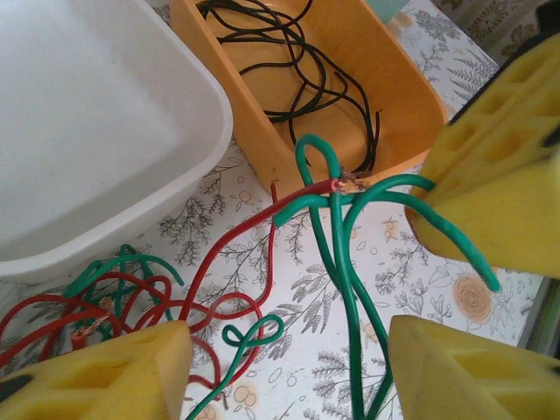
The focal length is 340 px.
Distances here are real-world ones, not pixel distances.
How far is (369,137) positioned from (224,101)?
0.531 feet

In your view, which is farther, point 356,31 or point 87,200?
point 356,31

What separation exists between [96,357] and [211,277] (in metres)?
0.149

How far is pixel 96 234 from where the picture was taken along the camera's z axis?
0.146 metres

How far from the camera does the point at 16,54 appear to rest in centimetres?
23.4

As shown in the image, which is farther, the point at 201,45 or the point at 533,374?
the point at 201,45

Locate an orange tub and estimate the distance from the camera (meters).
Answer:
(394, 87), 0.301 meters

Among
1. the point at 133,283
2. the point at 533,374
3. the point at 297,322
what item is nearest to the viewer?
the point at 533,374

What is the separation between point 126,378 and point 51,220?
176 mm

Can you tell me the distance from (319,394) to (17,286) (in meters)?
0.185

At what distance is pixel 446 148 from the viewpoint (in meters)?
0.101

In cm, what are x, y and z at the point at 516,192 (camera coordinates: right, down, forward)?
(4.9, -0.4, 7.1)

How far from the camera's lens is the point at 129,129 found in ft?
0.791

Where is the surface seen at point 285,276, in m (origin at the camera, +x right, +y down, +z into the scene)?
(0.002, 0.046, 0.238)

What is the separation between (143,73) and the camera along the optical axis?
244 millimetres

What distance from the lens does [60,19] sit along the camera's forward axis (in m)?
0.256

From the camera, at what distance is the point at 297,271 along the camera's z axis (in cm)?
24.2

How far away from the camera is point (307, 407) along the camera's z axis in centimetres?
20.7
